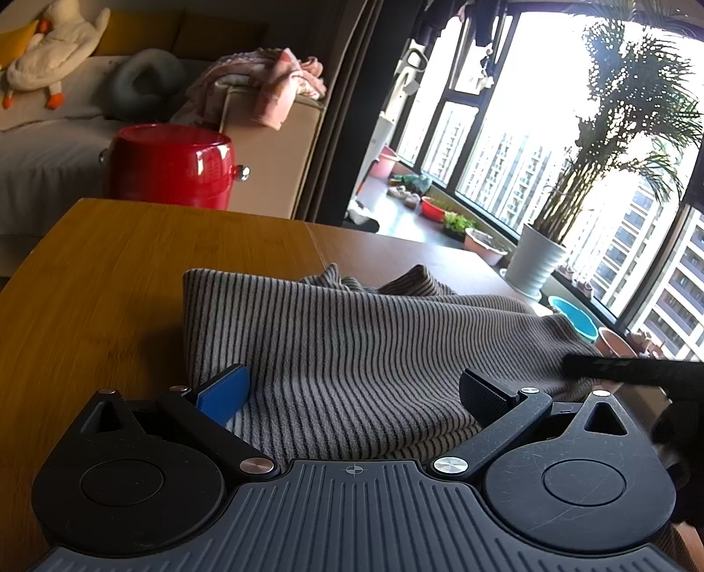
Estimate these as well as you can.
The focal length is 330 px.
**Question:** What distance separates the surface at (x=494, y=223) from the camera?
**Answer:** That's 243.1 cm.

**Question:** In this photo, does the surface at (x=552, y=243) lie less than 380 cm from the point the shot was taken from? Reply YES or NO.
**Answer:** YES

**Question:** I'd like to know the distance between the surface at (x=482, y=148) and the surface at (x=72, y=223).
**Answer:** Somewhere around 305.6 cm.

